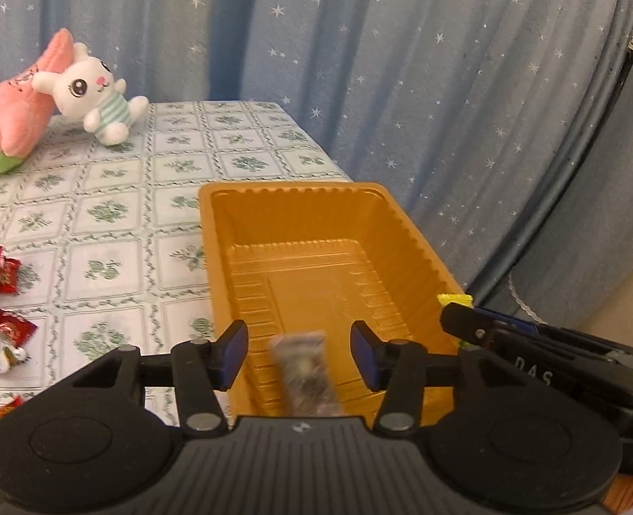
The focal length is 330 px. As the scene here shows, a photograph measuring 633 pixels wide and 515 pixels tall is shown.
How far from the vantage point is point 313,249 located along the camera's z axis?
0.373 meters

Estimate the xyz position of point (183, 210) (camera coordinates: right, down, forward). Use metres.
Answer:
(-0.155, -0.054, 0.361)

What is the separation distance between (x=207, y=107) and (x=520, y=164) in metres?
0.974

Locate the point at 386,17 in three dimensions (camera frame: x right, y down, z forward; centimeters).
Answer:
(17.1, -55.5, 60.8)

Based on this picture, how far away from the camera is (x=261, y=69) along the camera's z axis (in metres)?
0.669

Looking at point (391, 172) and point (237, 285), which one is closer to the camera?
point (237, 285)

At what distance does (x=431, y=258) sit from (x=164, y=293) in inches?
10.09

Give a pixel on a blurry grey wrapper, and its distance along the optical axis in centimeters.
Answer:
(305, 373), 23.9 centimeters

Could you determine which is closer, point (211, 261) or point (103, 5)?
point (211, 261)

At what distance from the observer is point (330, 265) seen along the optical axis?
1.190 feet

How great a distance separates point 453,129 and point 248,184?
83.7 centimetres

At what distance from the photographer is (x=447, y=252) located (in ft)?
4.095

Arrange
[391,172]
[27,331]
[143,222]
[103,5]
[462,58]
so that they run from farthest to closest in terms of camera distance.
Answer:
[391,172] > [462,58] > [103,5] > [143,222] > [27,331]

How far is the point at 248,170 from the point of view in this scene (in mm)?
454

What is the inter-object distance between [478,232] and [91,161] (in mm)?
1204

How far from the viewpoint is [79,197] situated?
1.091ft

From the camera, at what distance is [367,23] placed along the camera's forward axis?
62.4 cm

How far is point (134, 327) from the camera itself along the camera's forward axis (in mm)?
249
